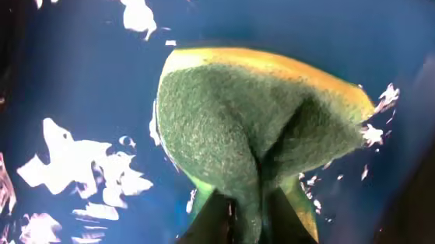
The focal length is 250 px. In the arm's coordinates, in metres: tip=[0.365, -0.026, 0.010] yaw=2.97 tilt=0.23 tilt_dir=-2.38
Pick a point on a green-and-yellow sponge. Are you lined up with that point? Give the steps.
Green-and-yellow sponge: at (233, 120)
Spot straight below the gripper: (246, 193)
Offset right in the image ≈ -0.004 m
Offset up in the image ≈ 0.031 m
Image right, in the arm's axes = (cos(yaw), sin(yaw)) = (cos(2.97), sin(2.97)) = (-0.985, 0.171)
Image up, in the arm's axes = (-sin(yaw), cos(yaw)) = (-0.171, -0.985)
Move = offset right · image right + offset up · image up = -0.004 · (-0.985, 0.171) + 0.031 · (-0.171, -0.985) = (-0.001, -0.031) m
Goal = tip + move = (0.365, -0.026) + (-0.001, -0.031) = (0.364, -0.057) m
Length of the move = √((-0.001)² + (-0.031)²) = 0.031 m
Lined up (within 0.02 m)? 0.031 ≥ 0.02, so no
